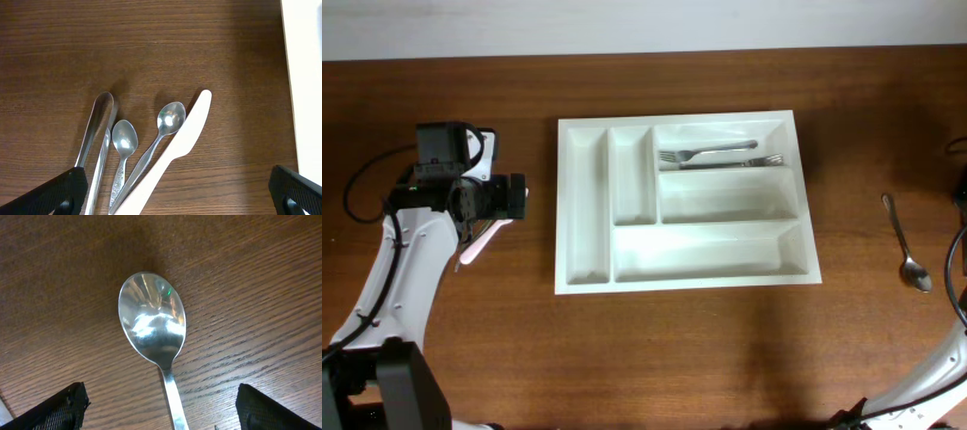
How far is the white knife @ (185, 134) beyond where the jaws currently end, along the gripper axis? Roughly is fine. Around 10 cm to go.
